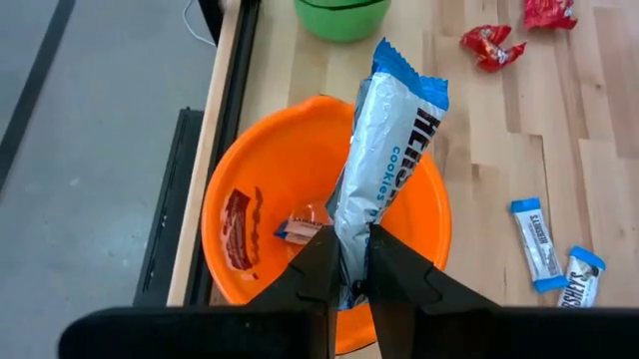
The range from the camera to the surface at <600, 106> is 15.5 inches.
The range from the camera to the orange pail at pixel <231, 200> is 9.4 inches.
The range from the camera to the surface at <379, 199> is 3.9 inches.
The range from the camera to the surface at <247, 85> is 15.3 inches.
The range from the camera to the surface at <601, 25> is 16.7 inches.
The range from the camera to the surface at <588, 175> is 14.6 inches.
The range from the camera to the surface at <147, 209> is 46.2 inches.
